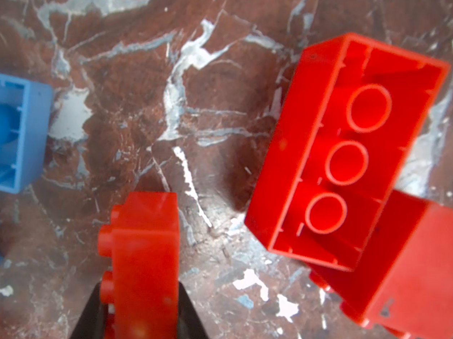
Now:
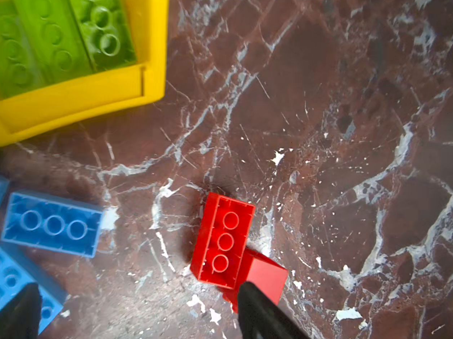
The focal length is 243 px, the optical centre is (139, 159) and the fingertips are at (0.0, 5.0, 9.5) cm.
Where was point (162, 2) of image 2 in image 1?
out of view
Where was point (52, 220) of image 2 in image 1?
out of view
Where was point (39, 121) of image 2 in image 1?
out of view
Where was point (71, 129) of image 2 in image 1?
out of view
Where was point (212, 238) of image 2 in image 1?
[314, 155]
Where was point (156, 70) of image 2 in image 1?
out of view
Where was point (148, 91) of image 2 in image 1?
out of view
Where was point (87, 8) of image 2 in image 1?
out of view
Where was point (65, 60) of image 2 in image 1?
out of view
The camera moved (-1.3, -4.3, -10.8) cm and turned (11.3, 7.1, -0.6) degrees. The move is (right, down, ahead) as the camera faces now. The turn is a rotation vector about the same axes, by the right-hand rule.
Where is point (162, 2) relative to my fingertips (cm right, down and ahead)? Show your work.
Same point in image 1: out of view, so can't triangulate
Estimated depth ≈ 12.5 cm
Right of the camera ≈ 1.2 cm
Down from the camera ≈ -7.6 cm
From the fingertips = (right, down, depth) − fingertips = (1.2, -7.6, 12.5) − (0.0, 5.0, 9.5) = (1.2, -12.6, 3.0) cm
Between the fingers? no
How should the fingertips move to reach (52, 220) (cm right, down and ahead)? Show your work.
Same point in image 1: out of view, so can't triangulate
Estimated depth ≈ 17.2 cm
Right of the camera ≈ -6.2 cm
Down from the camera ≈ 4.1 cm
From the fingertips = (right, down, depth) − fingertips = (-6.2, 4.1, 17.2) − (0.0, 5.0, 9.5) = (-6.2, -0.9, 7.7) cm
Between the fingers? no
